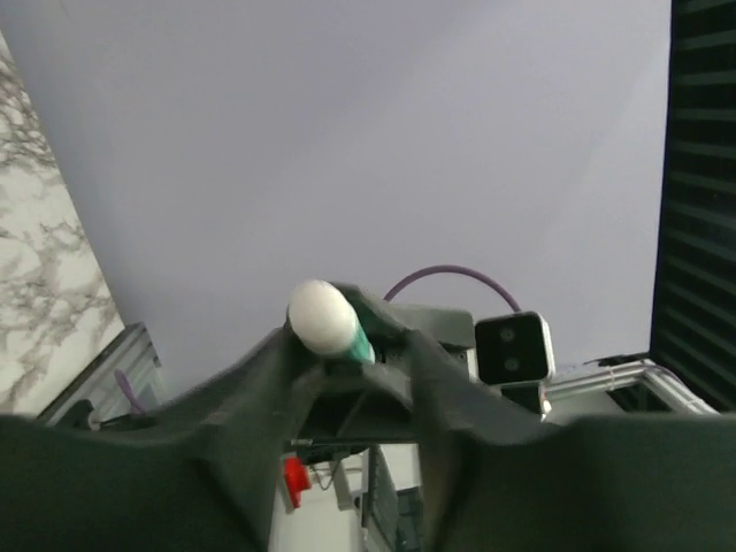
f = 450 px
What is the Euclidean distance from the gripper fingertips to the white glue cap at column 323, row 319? Looks like 24 mm.
